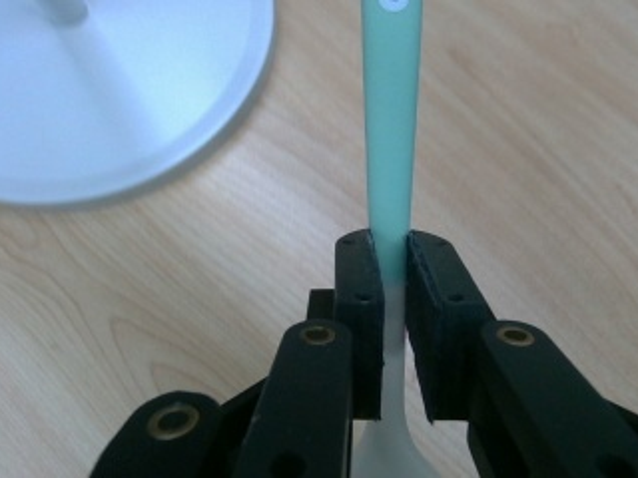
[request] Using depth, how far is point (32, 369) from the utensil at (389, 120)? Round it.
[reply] ~8 inches.
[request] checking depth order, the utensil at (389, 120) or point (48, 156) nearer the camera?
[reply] The utensil at (389, 120).
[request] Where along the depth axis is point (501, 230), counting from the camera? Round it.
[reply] ~8 inches.
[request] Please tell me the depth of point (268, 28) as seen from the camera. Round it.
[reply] ~9 inches.
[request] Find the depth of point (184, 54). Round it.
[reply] ~9 inches.
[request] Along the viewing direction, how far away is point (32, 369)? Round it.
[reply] ~8 inches.
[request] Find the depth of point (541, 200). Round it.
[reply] ~9 inches.
